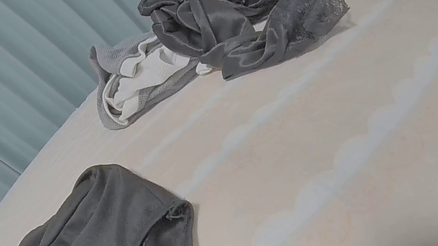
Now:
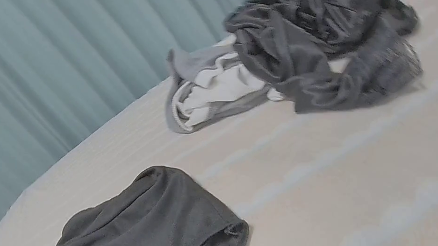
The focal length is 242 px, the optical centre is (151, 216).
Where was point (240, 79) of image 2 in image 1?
[164, 60]
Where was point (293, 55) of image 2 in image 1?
[213, 23]
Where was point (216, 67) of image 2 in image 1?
[139, 54]
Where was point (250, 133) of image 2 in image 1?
[183, 111]
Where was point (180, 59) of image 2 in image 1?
[102, 54]
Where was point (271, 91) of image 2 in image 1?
[198, 66]
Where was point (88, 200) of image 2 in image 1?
[39, 218]
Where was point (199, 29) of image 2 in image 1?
[128, 26]
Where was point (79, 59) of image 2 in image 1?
[12, 80]
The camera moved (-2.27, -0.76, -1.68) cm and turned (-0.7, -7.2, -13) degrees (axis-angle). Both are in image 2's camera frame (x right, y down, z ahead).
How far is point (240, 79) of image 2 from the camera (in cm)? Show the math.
In image 1: (164, 60)
Lens distortion: too large to triangulate
Estimated depth ≈ 27.4 cm
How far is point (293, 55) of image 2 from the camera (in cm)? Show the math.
In image 1: (213, 23)
Lens distortion: too large to triangulate
Estimated depth ≈ 22.5 cm
